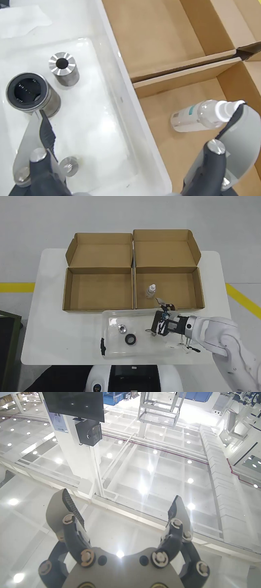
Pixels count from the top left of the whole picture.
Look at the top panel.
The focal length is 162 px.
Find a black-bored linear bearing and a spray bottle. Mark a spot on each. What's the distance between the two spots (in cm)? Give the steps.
Black-bored linear bearing: at (32, 93), depth ≈ 24.3 cm
Spray bottle: at (193, 117), depth ≈ 22.3 cm
Offset in the image plane ≈ 23.9 cm
Depth offset = 24.3 - 22.3 = 2.0 cm
Total distance = √(offset in the image plane² + depth offset²) = √(23.9² + 2.0²) = 24.0 cm
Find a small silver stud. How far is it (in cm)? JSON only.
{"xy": [69, 164], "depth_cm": 20.8}
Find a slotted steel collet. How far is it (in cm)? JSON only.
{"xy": [63, 69], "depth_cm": 23.6}
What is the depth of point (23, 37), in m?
0.26
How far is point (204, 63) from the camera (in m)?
0.27
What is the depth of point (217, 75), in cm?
32.7
